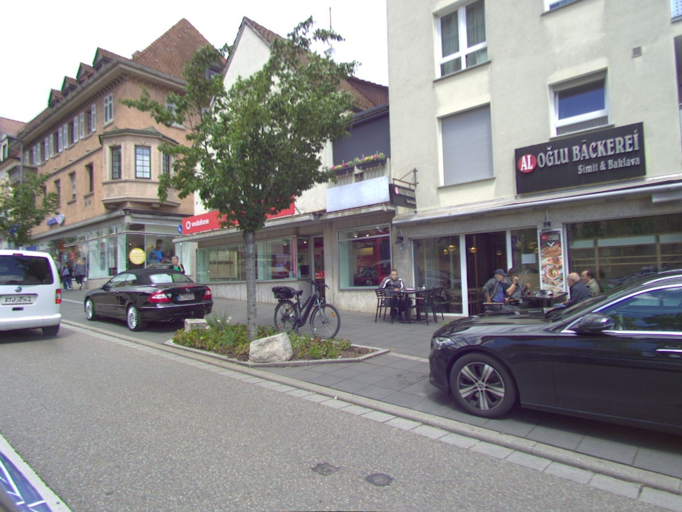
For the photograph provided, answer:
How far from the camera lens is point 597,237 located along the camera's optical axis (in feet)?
29.5

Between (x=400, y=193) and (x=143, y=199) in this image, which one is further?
(x=143, y=199)

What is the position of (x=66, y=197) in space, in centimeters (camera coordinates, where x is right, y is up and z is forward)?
(-1603, 331, 2478)

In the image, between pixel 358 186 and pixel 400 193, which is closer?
pixel 400 193

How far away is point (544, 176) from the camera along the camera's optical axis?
924 cm

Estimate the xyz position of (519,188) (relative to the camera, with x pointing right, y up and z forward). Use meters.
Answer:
(4.02, 1.48, 9.59)

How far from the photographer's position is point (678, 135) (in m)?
7.84

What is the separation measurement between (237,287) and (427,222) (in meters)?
8.66

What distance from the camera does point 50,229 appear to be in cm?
2634

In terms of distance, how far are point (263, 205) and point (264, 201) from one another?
0.22 meters

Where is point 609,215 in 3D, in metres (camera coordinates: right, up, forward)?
(5.37, 0.79, 8.51)

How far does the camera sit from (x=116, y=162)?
20507 millimetres

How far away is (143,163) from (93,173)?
250 cm

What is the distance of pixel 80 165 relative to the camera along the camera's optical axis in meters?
23.5

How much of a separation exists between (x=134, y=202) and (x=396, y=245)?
1408cm

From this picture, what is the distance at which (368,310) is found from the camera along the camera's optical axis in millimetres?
12521

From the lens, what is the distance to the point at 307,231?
14202mm

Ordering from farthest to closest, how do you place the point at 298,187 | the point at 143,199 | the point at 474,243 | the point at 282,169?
the point at 143,199, the point at 474,243, the point at 282,169, the point at 298,187

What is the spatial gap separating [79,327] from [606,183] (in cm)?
1240

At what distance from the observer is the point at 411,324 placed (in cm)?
1001

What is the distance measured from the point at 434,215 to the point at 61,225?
23706 mm

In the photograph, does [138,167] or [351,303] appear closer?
[351,303]

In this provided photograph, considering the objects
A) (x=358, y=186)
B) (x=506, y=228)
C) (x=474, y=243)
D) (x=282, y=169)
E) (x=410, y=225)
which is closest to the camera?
(x=282, y=169)
